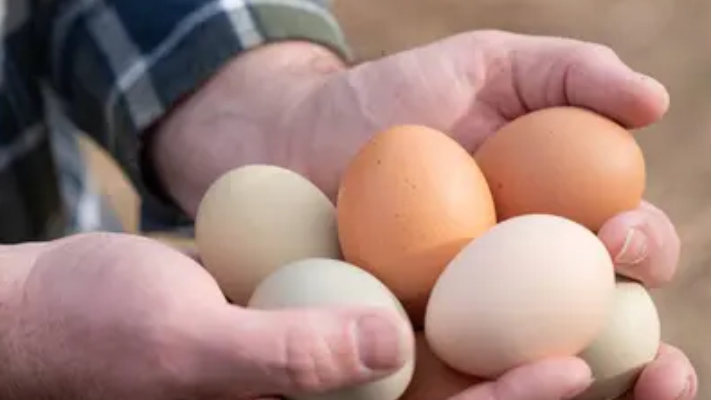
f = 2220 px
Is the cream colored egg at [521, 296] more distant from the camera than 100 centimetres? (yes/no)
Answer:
No.
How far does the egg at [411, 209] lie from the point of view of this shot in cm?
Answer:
~62.8 centimetres.
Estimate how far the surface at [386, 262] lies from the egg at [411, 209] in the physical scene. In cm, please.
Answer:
~1.7 centimetres.
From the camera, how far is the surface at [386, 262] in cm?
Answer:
~63.1 centimetres.
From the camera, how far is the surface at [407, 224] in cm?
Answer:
~63.0 centimetres.
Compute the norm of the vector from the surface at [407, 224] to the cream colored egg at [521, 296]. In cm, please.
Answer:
~4.6 centimetres.
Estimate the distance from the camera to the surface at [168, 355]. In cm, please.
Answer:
~55.7 centimetres.
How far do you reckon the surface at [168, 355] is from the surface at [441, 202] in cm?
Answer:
~10.7 centimetres.
